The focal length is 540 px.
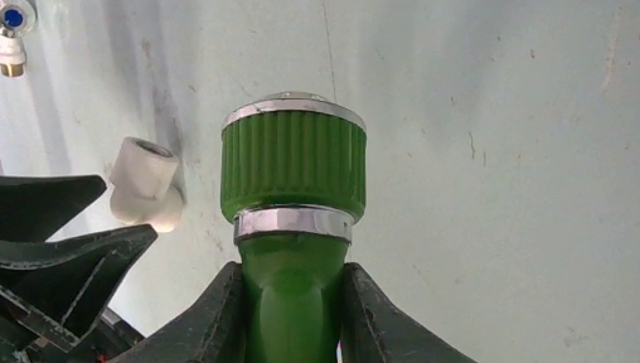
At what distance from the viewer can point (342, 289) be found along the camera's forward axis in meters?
0.126

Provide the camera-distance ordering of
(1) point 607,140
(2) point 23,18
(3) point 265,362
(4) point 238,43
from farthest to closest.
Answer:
(2) point 23,18 → (4) point 238,43 → (1) point 607,140 → (3) point 265,362

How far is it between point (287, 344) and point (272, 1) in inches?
7.28

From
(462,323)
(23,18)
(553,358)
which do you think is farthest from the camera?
(23,18)

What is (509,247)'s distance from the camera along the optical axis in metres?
0.199

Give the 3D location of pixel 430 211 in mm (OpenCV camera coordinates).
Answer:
(44, 12, 221)

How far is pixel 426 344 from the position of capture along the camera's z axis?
0.087 m

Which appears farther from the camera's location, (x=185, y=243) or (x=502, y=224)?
(x=185, y=243)

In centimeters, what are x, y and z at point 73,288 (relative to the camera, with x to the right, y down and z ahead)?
(-13.9, 6.0, 29.8)

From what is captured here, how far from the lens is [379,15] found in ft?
0.703

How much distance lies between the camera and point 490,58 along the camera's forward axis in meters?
0.186

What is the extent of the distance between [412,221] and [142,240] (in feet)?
0.592

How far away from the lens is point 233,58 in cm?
28.9

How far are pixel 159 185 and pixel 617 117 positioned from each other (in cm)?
26.3

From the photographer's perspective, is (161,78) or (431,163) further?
(161,78)

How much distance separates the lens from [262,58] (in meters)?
0.272

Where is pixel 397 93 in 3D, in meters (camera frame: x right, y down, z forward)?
(0.030, -0.034, 0.218)

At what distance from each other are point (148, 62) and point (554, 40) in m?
0.266

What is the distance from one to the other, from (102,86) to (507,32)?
1.102 ft

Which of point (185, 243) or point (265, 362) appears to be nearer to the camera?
point (265, 362)

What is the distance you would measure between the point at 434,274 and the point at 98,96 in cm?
32.3

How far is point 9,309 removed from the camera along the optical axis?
0.883 feet

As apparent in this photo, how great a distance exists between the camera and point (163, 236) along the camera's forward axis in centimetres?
41.2
